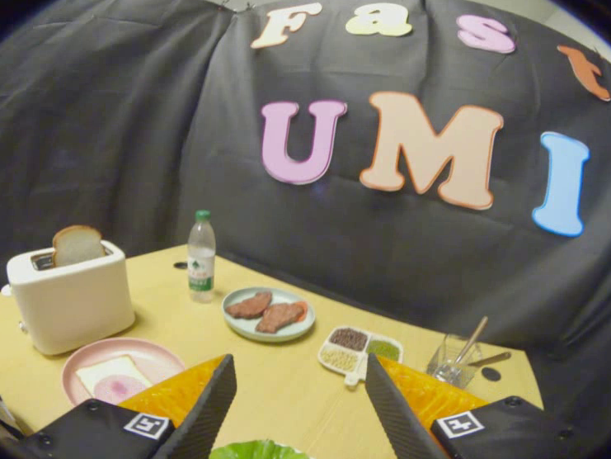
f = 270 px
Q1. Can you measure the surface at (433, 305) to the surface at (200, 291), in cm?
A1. around 61.3 cm

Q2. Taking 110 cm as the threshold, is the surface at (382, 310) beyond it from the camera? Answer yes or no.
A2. no

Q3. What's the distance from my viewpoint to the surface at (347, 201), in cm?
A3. around 74.9 cm

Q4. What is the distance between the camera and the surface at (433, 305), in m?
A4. around 0.667 m

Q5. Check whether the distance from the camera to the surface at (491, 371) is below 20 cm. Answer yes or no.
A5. no

